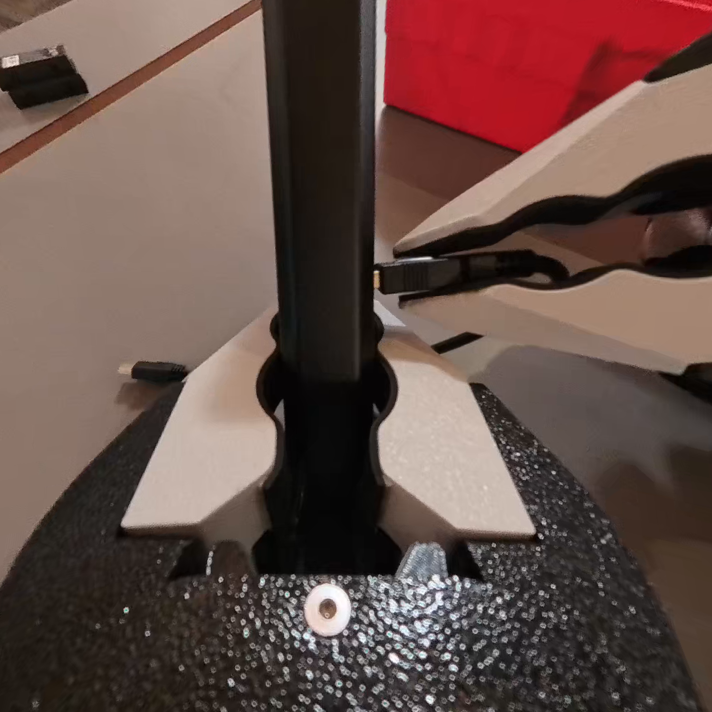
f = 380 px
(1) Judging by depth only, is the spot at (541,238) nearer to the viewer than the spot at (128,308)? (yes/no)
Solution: No.
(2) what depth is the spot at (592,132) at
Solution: Around 3.5 in.
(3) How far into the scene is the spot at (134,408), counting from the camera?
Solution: Around 7.3 in.
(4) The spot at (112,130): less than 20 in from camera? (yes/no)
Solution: Yes.
